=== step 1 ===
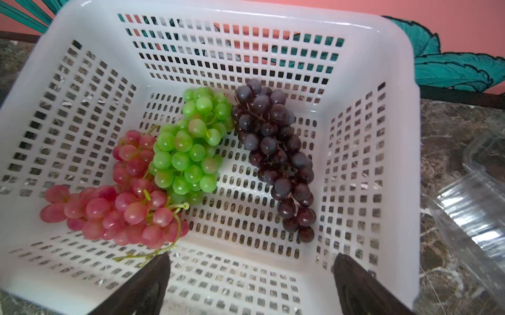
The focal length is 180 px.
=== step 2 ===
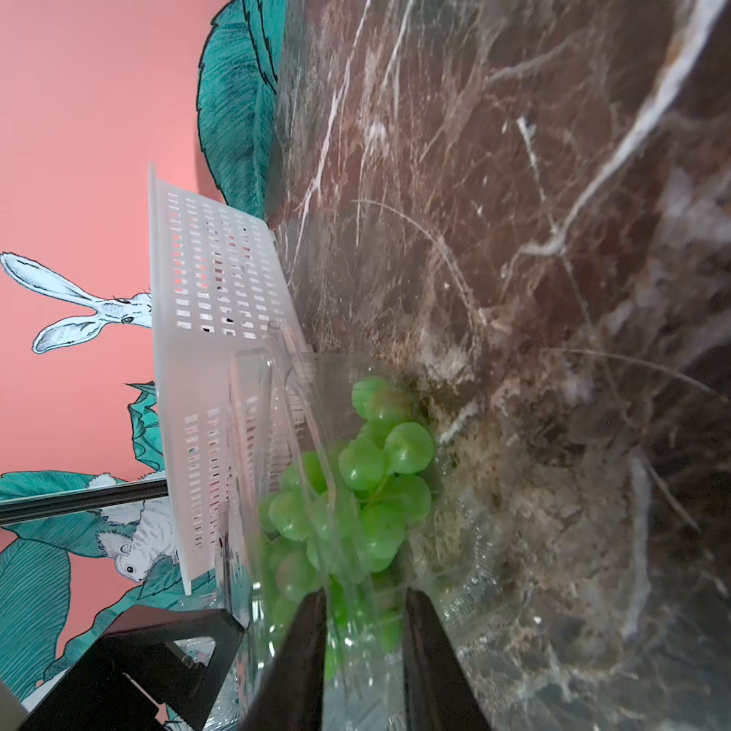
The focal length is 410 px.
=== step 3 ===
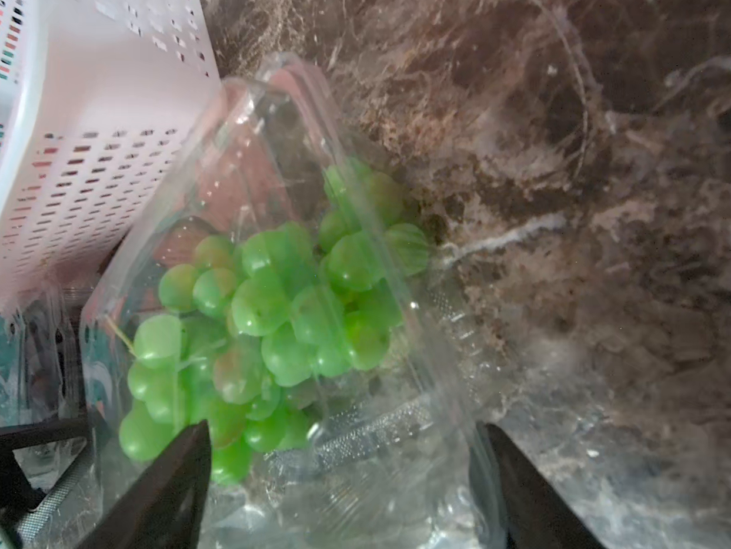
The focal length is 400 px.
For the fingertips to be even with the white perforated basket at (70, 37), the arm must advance nine centimetres.
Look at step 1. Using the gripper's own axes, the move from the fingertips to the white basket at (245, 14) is one centimetre to the left, thirteen centimetres up and fifteen centimetres forward.
